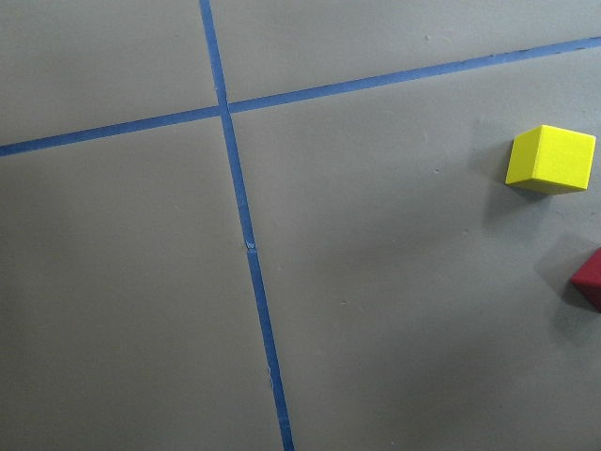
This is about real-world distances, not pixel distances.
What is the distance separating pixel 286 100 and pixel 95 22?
199mm

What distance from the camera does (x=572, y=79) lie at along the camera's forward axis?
426 mm

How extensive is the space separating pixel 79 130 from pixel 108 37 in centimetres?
9.4

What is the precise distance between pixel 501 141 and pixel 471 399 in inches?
9.86

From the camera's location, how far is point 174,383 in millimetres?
412

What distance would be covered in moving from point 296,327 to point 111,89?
288 millimetres

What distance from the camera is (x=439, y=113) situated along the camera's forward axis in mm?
423

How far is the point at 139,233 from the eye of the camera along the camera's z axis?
0.415 m

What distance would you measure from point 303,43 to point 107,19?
0.190m

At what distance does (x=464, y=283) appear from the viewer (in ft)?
1.377

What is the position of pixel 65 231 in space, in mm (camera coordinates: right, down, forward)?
(-223, 3, 414)

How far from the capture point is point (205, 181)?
417 mm

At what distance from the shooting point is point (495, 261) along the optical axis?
42.1 centimetres

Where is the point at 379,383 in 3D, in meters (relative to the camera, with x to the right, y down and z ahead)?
(0.075, 0.148, 0.416)

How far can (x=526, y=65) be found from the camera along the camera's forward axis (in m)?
0.426

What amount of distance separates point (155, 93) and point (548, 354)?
454 millimetres

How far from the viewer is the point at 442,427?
1.366 feet

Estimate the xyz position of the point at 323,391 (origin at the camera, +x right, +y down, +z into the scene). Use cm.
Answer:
(2.1, 15.5, 41.5)
